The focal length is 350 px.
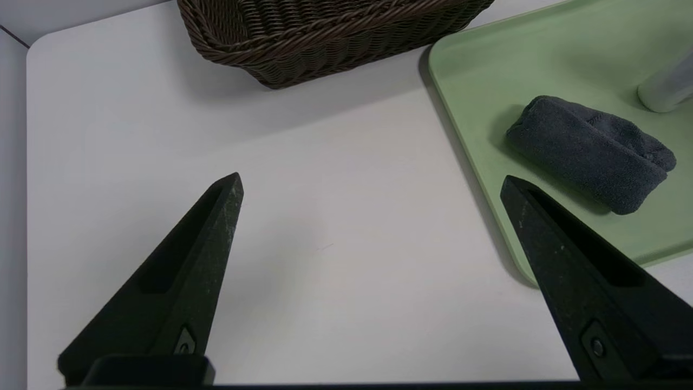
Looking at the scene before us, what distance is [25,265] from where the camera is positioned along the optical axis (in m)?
0.34

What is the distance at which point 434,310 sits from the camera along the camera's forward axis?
294mm

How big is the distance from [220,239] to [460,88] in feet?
1.06

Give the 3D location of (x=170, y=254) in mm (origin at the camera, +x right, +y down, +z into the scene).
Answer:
(-43, 14, 84)

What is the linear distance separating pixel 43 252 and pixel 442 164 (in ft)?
1.29

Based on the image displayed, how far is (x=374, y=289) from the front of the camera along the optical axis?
30.2 cm

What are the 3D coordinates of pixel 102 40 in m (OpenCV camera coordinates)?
(-0.290, -0.186, 0.410)

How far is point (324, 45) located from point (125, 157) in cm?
23.7

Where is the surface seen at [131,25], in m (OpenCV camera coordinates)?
(-0.258, -0.207, 0.415)

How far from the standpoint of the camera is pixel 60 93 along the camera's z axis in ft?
1.28

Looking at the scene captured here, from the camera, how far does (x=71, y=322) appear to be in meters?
0.31

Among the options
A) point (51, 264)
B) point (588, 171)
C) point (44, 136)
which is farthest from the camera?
point (44, 136)

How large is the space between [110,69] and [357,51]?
0.29 meters

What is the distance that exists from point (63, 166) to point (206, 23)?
0.754 feet

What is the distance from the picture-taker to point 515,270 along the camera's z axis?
300 mm

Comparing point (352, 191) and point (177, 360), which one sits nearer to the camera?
point (177, 360)

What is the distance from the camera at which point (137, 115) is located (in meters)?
0.37

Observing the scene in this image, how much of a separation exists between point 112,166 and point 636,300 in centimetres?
41.8

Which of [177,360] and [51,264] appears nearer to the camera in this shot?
[177,360]

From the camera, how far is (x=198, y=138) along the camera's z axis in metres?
0.36

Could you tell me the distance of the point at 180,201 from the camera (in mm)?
340

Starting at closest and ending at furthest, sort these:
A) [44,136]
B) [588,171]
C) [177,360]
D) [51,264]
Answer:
[177,360] → [588,171] → [51,264] → [44,136]
